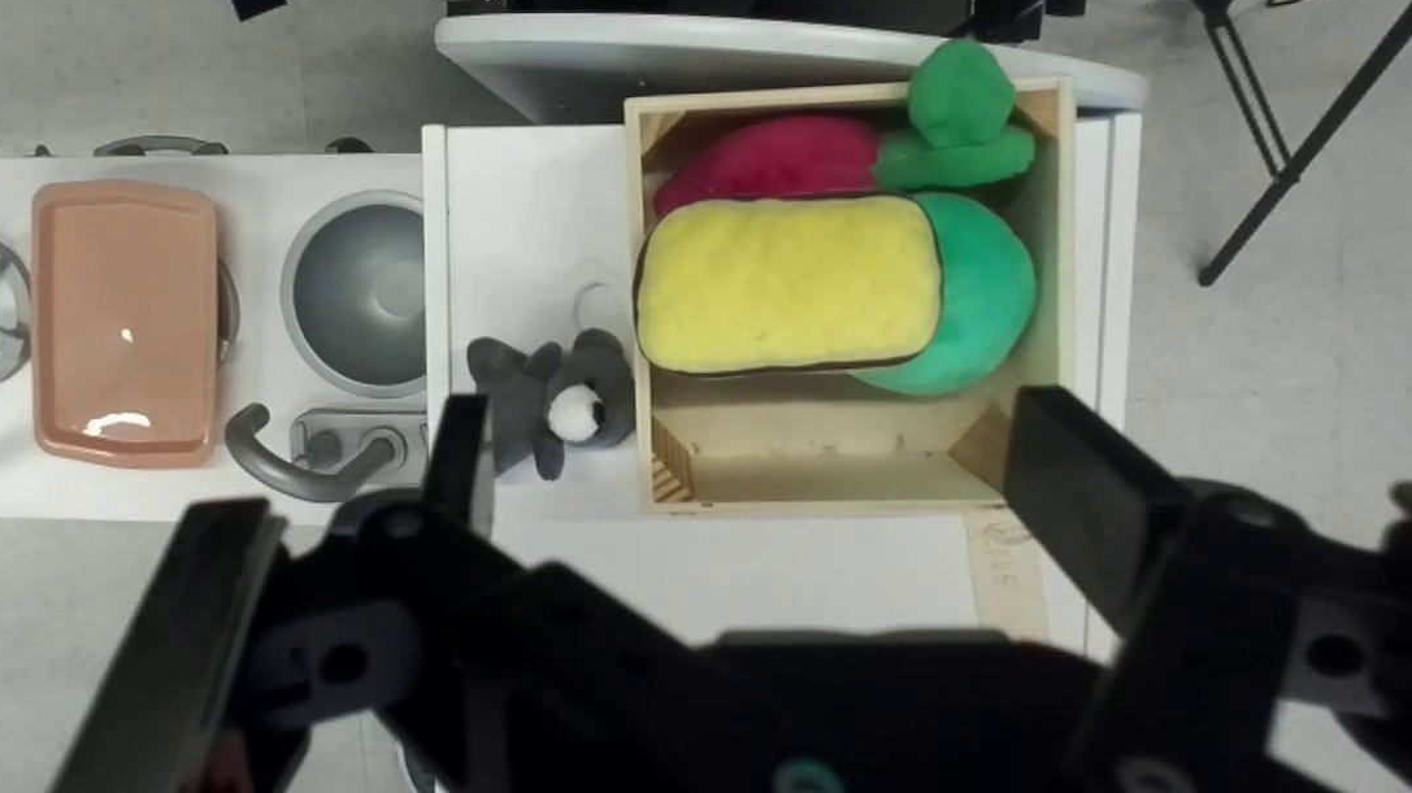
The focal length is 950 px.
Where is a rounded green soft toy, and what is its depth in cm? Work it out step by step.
Position in the image: (986, 293)
Opposite edges: (923, 395), (989, 210)
Size in pixels = sqrt((989 - 923)^2 + (395 - 210)^2) = 196 px
Actual size: about 5.9 cm
Distance from the camera = focal length * actual size / size in pixels = 950 * 5.9 / 196 = 28.6 cm
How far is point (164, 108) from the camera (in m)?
1.16
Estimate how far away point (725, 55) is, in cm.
29.8
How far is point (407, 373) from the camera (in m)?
0.73
